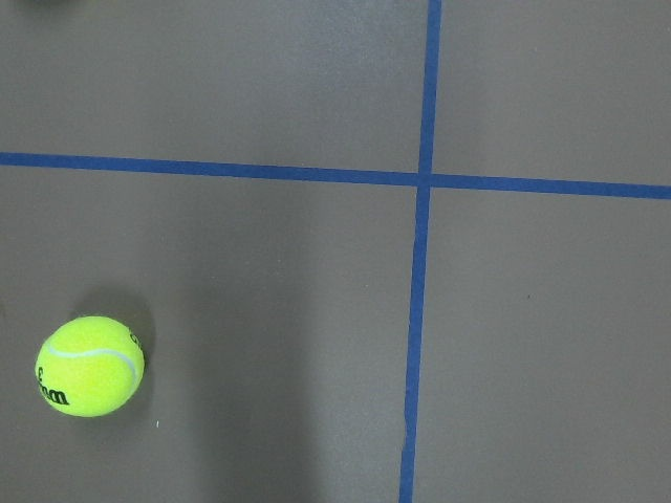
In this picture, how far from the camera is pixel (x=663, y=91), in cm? 36 centimeters.
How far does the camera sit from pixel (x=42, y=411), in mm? 376 millimeters.
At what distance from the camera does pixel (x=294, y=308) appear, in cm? 37 centimeters.
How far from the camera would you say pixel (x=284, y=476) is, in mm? 371 millimeters.
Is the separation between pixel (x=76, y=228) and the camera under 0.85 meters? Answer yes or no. Yes.
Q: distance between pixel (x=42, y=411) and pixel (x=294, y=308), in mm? 213 millimeters.
